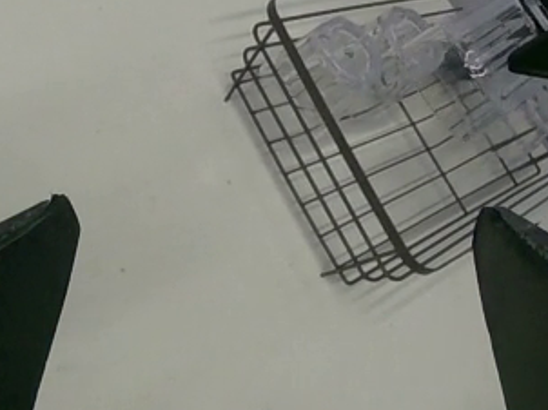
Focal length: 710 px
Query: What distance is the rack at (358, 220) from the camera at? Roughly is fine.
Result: 0.60 m
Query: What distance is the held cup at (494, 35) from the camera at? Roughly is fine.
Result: 0.46 m
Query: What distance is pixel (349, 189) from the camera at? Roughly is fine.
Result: 0.67 m
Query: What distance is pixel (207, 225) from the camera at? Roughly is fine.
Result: 0.57 m
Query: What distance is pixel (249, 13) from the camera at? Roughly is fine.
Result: 0.69 m
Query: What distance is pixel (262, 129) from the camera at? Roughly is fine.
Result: 0.64 m
